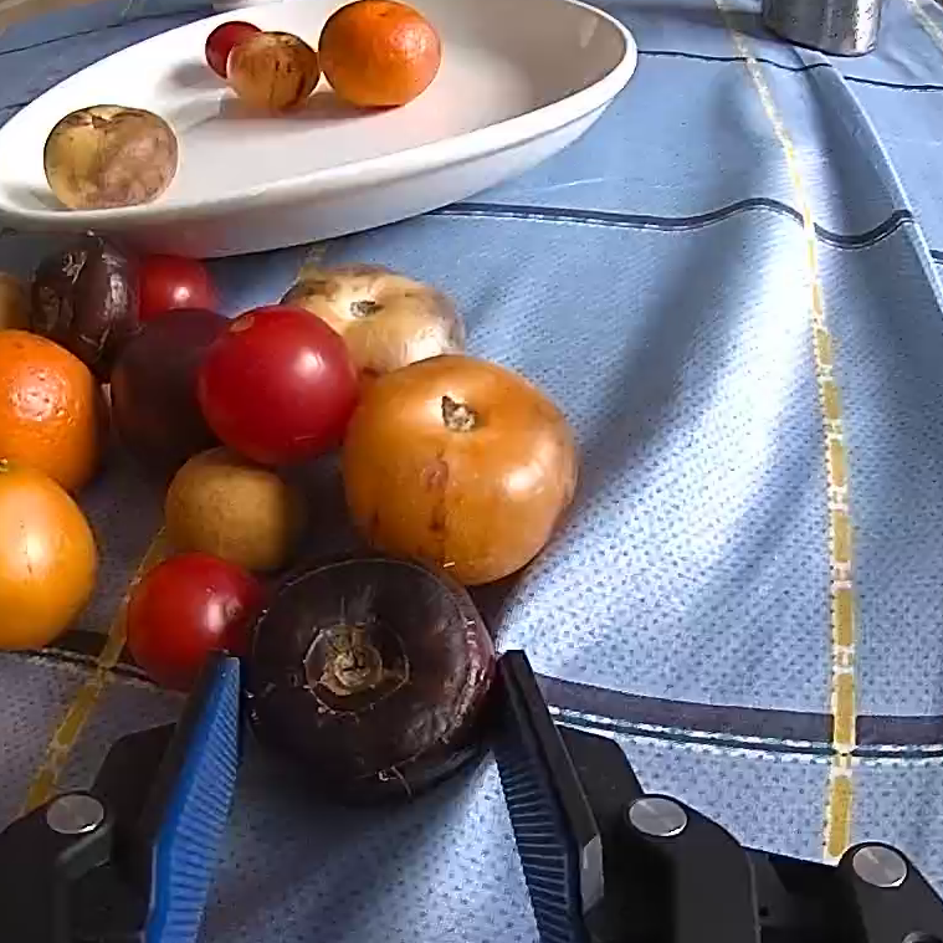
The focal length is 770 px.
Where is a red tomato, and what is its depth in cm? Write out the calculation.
Location: (278, 385)
Endpoints: (214, 344), (345, 427)
Size in the image = √((345 - 214)² + (427 - 344)²) = 155 px
True size ≈ 2.9 cm
Depth = focal length × true size / size in the image = 770 × 2.9 / 155 = 14.4 cm
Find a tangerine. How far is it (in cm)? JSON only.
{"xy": [9, 396], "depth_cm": 15.8}
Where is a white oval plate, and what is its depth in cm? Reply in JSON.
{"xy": [534, 65], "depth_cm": 27.9}
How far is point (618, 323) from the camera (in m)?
0.192
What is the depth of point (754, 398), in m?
0.162
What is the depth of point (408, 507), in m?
0.130
